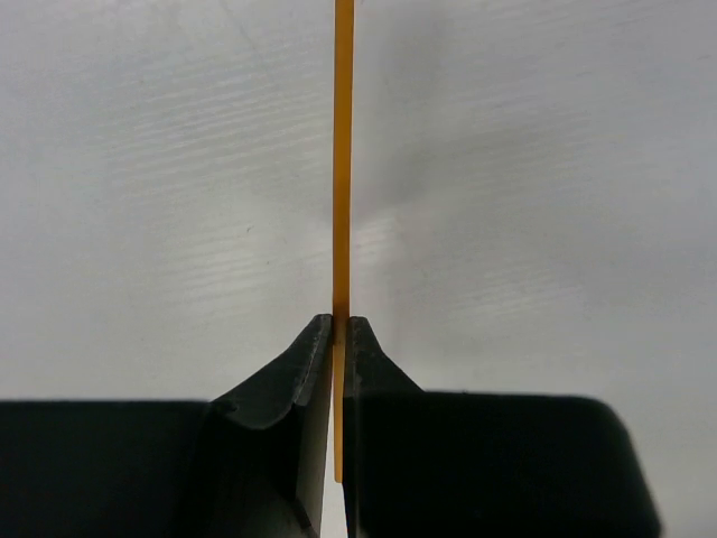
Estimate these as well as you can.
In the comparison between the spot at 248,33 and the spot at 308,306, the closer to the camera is the spot at 248,33.
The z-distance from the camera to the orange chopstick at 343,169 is 160 millimeters.
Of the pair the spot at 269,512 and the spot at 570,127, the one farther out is the spot at 570,127.
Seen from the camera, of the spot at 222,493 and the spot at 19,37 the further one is the spot at 19,37.
